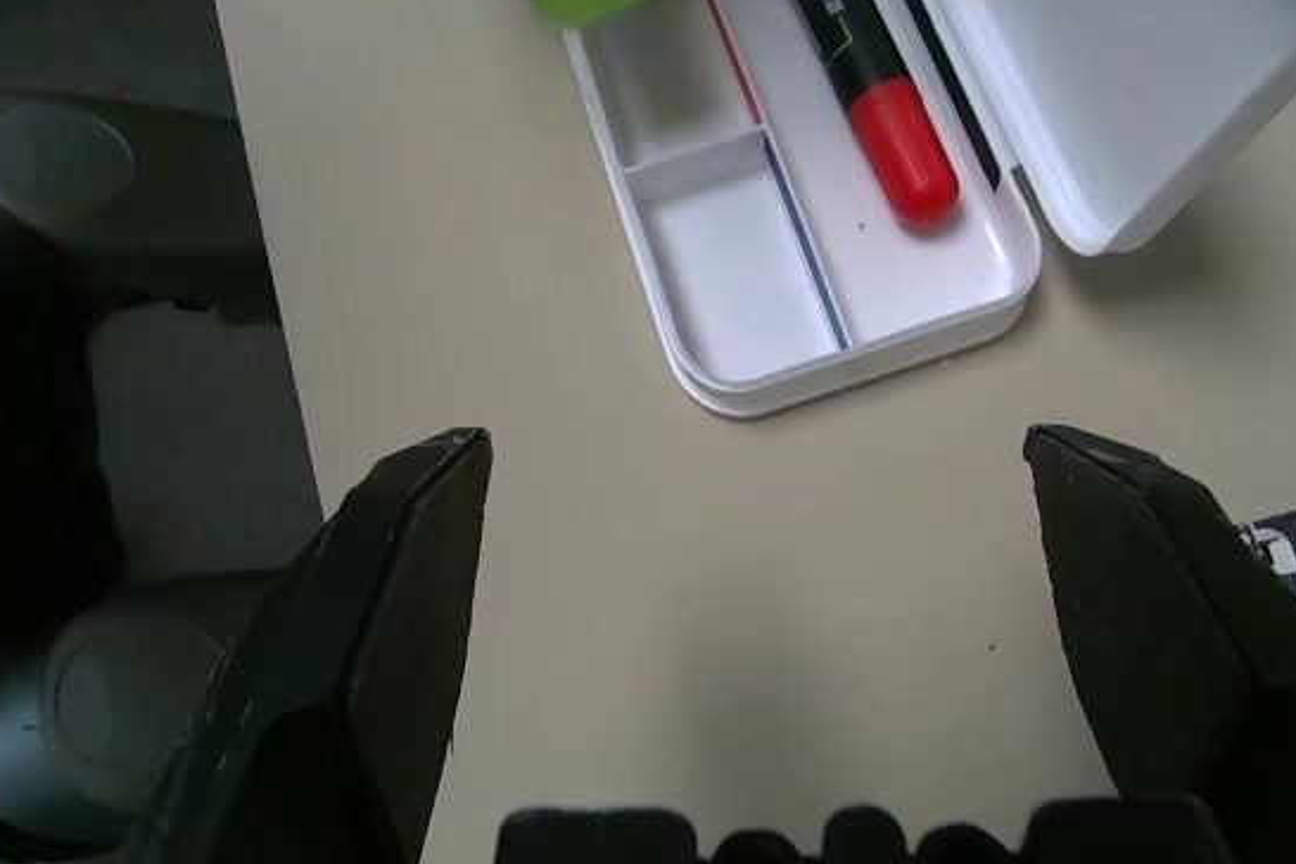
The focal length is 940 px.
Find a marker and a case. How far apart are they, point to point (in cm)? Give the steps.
Marker: pixel (877, 93), depth ≈ 22.0 cm
Case: pixel (1104, 5), depth ≈ 18.0 cm
Difference across the image ≈ 3.6 cm
Depth difference = 22.0 - 18.0 = 4.0 cm
Distance = √(difference across the image² + depth difference²) = √(3.6² + 4.0²) = 5.4 cm
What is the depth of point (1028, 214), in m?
0.209
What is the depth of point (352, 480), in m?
0.219
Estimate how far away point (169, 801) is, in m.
0.068
